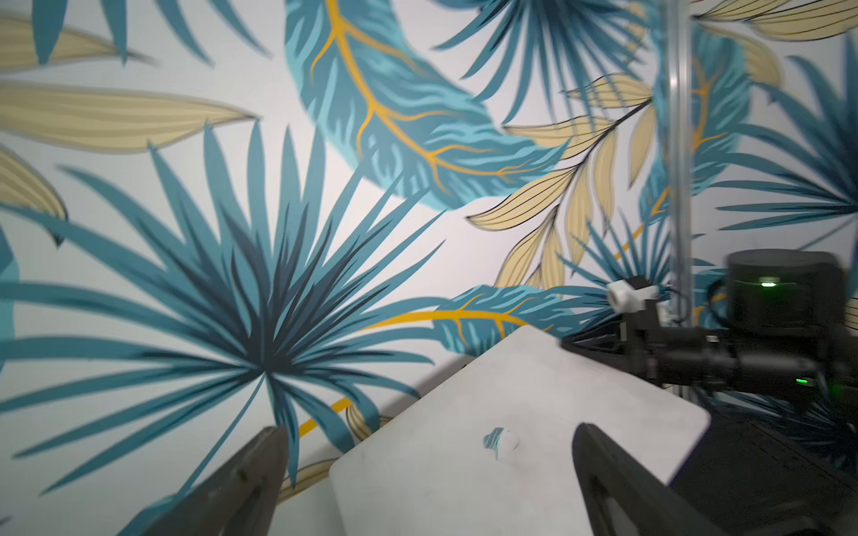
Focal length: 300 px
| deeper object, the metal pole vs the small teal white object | The metal pole. |
